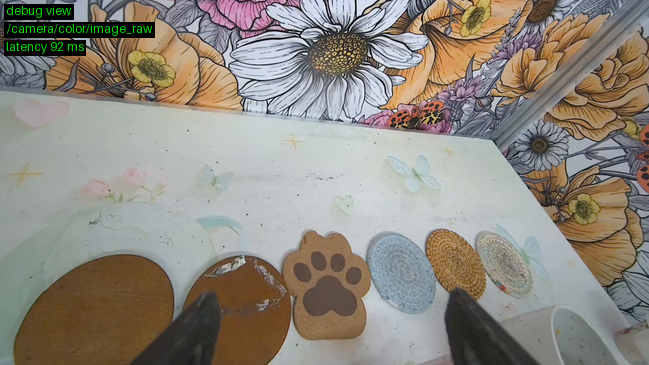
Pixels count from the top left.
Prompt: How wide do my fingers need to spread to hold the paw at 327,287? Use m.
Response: 0.109

